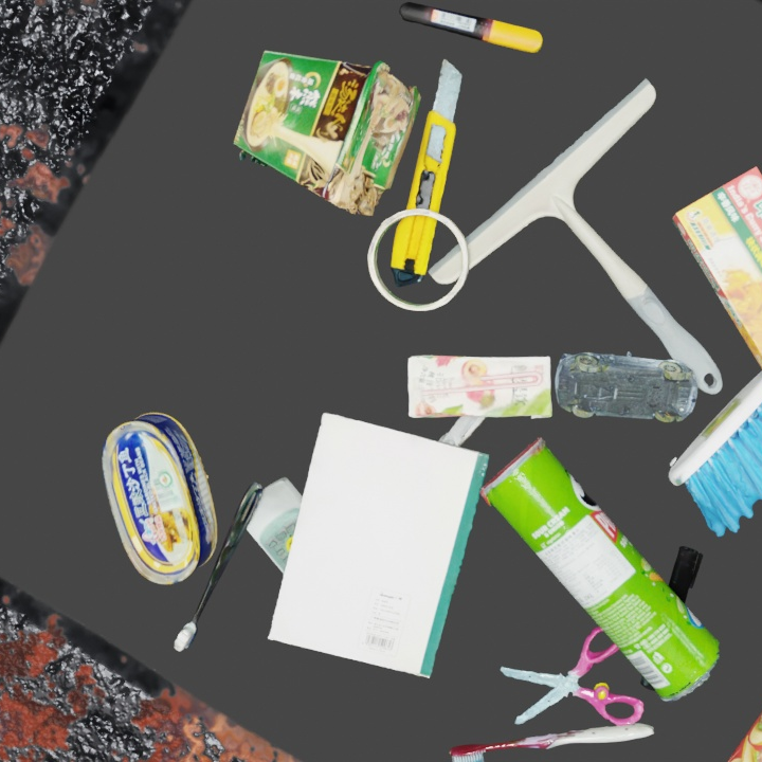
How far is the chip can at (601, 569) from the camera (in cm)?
82.3
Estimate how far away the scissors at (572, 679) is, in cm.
87.7
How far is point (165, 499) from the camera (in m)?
0.831
